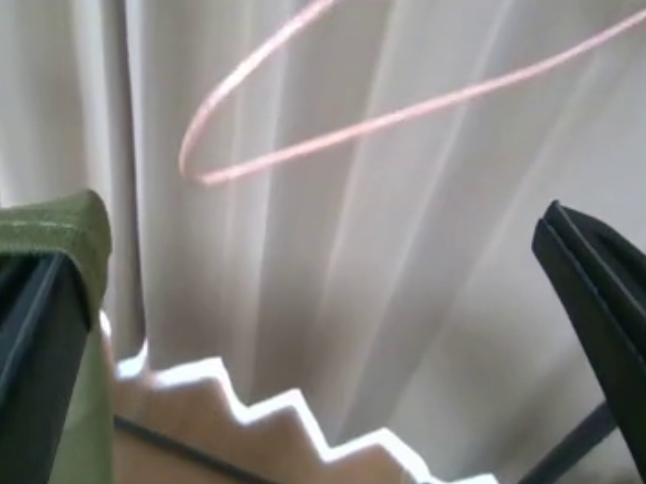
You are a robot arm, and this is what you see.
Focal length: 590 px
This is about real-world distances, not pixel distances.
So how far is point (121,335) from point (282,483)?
41.6 cm.

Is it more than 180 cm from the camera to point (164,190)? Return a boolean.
False

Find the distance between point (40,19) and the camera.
63.3 cm.

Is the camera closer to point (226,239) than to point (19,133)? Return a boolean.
False

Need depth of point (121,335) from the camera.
112.6 cm.

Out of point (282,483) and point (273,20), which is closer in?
Point (273,20).

